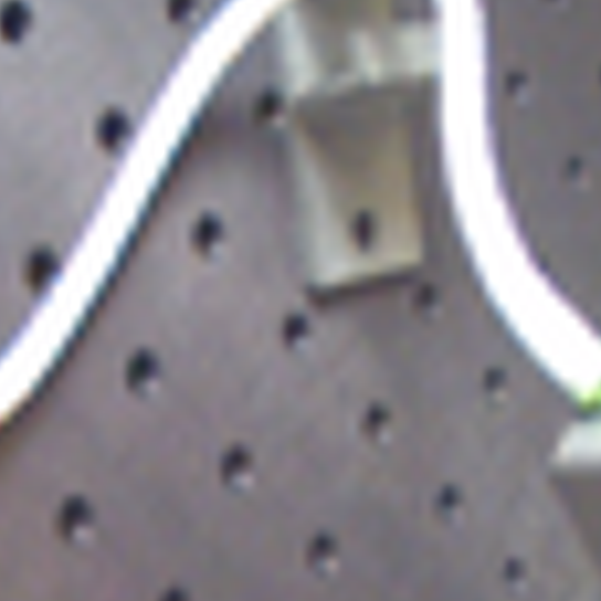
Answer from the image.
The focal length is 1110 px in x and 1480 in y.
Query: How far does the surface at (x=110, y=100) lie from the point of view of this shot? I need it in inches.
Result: Roughly 8.1 inches.
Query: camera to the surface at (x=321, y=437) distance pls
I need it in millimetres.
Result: Roughly 227 millimetres.
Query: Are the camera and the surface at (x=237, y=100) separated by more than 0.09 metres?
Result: Yep.
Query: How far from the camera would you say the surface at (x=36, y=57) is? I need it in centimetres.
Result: Roughly 19.7 centimetres.
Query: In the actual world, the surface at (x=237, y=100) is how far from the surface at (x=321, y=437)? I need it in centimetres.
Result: Roughly 5.4 centimetres.
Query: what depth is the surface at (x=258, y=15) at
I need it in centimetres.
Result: Roughly 20.4 centimetres.
